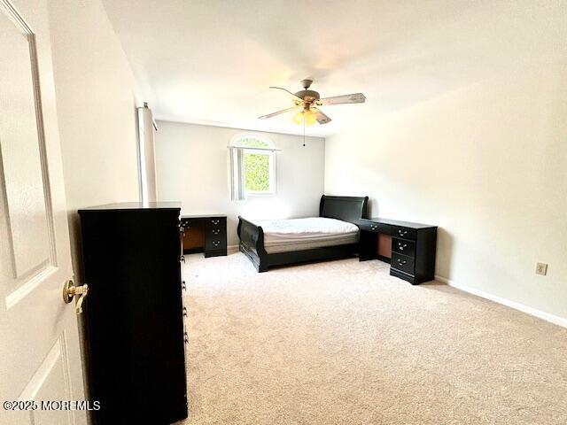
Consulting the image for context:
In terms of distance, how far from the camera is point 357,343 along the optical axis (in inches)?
77.1

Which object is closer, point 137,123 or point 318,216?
point 137,123

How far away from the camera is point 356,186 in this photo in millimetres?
4738

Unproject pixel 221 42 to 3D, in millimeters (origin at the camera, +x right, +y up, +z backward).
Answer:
(-508, 1408, -1976)

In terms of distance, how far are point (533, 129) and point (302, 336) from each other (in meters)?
3.01

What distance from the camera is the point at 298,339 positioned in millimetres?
2010

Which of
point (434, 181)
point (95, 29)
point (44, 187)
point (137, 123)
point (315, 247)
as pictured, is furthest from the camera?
point (315, 247)

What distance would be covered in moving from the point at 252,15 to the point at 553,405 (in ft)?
10.2

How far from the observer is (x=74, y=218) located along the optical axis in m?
1.09

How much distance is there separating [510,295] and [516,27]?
98.9 inches

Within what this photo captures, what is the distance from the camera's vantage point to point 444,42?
6.48 ft

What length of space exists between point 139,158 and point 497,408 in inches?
148

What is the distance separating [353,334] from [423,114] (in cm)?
310

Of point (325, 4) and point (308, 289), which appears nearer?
point (325, 4)

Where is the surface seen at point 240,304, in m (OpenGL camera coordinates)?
(-0.47, -1.01, -2.62)

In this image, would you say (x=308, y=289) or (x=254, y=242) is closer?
(x=308, y=289)

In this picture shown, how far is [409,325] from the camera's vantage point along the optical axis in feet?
7.32

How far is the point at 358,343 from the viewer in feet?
6.42

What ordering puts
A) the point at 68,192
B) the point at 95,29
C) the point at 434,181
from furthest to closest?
1. the point at 434,181
2. the point at 95,29
3. the point at 68,192

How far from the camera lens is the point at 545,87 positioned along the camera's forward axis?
90.2 inches

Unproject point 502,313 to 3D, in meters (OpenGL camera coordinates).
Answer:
(2.22, -1.03, -2.42)

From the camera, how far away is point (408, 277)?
10.6ft

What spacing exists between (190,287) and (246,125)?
304 centimetres
